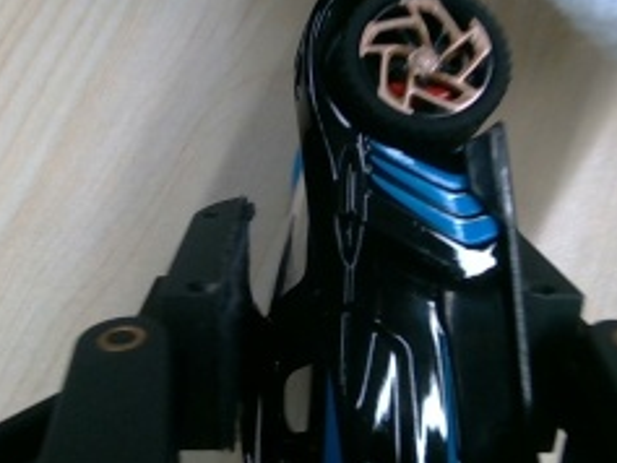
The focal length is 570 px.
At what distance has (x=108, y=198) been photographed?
0.14 m

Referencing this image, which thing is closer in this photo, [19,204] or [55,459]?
[55,459]

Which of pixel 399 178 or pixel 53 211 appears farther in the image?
pixel 53 211

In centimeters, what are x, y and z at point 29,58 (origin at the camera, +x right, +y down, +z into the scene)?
(-7.2, -4.5, 14.2)

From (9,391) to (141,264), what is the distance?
0.04m

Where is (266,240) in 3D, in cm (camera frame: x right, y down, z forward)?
(-0.9, 0.2, 12.4)

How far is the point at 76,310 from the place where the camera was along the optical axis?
0.13 m

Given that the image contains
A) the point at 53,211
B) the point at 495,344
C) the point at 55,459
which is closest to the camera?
the point at 55,459

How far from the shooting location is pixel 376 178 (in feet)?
0.26

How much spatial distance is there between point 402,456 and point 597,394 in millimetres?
23

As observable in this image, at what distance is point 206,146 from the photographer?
0.14 m

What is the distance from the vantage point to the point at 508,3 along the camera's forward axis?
14.3 cm

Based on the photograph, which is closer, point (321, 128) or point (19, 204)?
point (321, 128)

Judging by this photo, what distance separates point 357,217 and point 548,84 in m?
0.09

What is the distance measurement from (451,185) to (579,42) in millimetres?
89

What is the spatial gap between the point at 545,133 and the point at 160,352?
0.11 metres

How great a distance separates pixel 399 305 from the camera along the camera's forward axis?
0.07 meters

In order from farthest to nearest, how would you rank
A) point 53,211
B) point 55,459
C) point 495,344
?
1. point 53,211
2. point 495,344
3. point 55,459

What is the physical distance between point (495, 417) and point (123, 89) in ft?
0.38

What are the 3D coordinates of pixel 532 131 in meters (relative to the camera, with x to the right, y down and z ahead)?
(0.054, -0.024, 0.137)

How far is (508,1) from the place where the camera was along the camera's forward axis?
0.471 ft

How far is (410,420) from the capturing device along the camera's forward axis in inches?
2.69

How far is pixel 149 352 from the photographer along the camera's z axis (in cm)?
6.7
